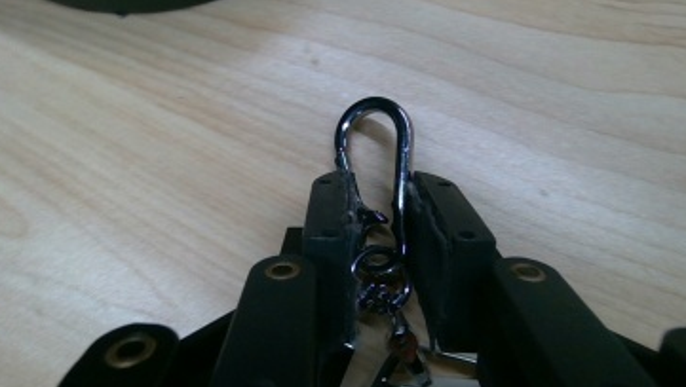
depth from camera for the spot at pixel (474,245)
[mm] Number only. 72
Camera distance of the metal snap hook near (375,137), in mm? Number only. 116
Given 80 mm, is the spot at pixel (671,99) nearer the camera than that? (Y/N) N
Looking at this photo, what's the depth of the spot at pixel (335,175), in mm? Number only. 102
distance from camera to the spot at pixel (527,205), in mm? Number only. 112
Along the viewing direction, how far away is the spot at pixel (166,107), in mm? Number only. 118
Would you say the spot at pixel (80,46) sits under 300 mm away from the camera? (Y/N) Y
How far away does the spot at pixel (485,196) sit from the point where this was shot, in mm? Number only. 112
